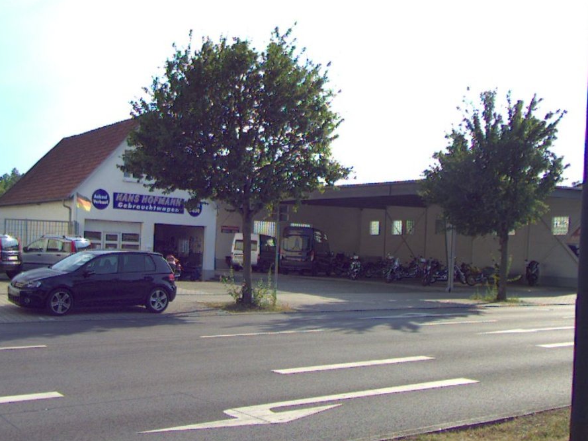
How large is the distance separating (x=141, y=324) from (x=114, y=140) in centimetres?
1923

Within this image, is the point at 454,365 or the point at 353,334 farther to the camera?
the point at 353,334

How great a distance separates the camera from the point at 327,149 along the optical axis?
20054 millimetres

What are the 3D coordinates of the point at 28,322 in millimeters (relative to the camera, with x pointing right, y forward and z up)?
(-5272, 12234, -1952)

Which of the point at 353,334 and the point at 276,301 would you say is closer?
the point at 353,334

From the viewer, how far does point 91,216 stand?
29.4 m

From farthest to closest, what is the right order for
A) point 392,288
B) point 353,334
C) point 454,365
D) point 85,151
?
point 85,151 → point 392,288 → point 353,334 → point 454,365

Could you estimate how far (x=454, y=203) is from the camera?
1003 inches

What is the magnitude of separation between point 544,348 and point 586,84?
25.3 feet

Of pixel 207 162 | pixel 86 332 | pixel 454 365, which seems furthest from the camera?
pixel 207 162

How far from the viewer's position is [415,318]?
52.6ft

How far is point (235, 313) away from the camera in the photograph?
51.5 feet

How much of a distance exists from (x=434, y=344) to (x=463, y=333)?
2071mm

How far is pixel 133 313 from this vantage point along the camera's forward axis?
48.5 ft

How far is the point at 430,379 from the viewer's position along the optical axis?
8.18 m

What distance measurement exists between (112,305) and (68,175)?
52.9ft

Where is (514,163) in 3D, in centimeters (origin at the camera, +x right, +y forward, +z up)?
(767, 2511, 191)

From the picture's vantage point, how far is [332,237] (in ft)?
172

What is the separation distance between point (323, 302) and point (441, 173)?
7946 millimetres

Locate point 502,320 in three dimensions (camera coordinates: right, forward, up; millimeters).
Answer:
(4807, 16407, -2289)

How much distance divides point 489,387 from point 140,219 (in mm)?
25070

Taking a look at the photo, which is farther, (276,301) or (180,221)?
(180,221)

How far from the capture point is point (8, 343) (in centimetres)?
960
